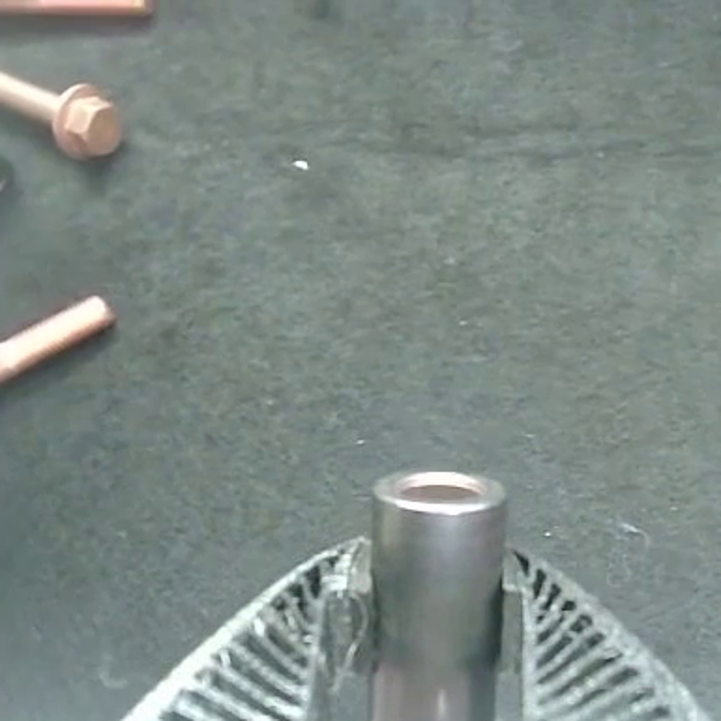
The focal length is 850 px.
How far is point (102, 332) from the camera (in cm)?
25.3
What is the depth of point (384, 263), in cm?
24.7
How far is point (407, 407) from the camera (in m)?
0.236
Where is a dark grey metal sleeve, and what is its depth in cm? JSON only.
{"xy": [437, 637], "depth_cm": 11.5}
